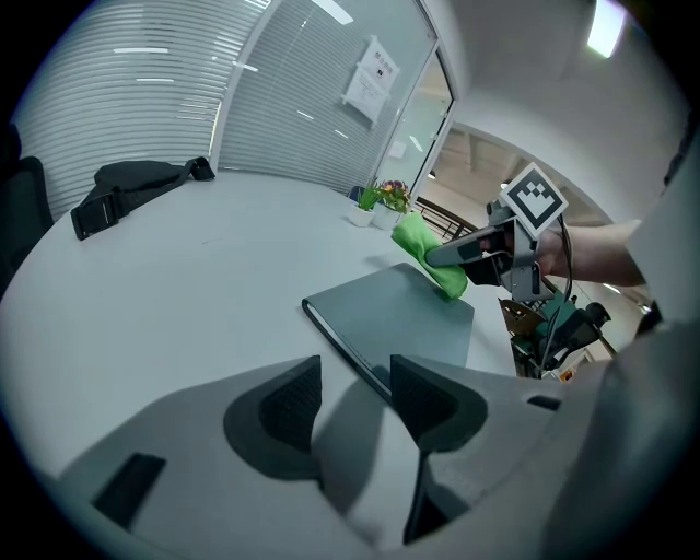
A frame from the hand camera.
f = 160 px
How far is the notebook located at 398,317 from where the picture was taken?
[a] 15.8cm [b] 22.6cm [c] 11.1cm
a

Please give distance of the notebook located at 398,317 from the cloth located at 421,243.
[a] 6.2cm [b] 12.1cm
b

The cloth located at 421,243 or pixel 387,136, which one's closer?
[a] the cloth located at 421,243 [b] pixel 387,136
a

how far pixel 441,277 from pixel 385,164
[a] 36.8cm [b] 147.4cm [c] 294.9cm [d] 73.6cm
b

